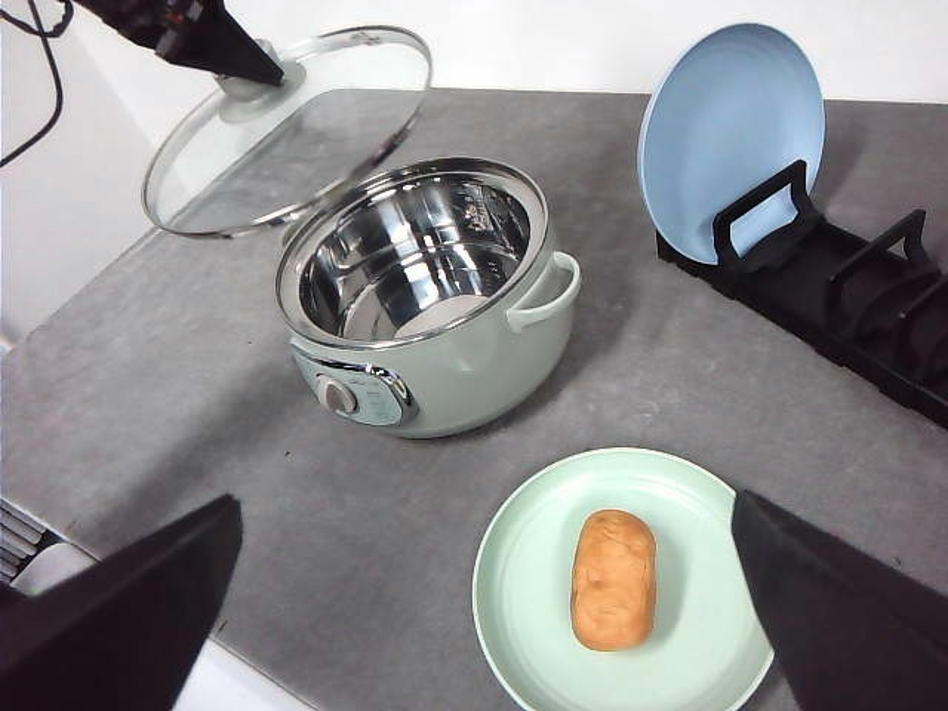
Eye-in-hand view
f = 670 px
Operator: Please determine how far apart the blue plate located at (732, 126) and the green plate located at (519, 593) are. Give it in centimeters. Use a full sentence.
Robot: As the crow flies, the blue plate located at (732, 126) to the green plate located at (519, 593) is 44.0 cm.
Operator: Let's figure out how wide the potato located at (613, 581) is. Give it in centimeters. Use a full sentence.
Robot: The potato located at (613, 581) has a width of 5.1 cm.
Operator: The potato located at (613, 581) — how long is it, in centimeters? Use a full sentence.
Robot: The overall length of the potato located at (613, 581) works out to 8.8 cm.
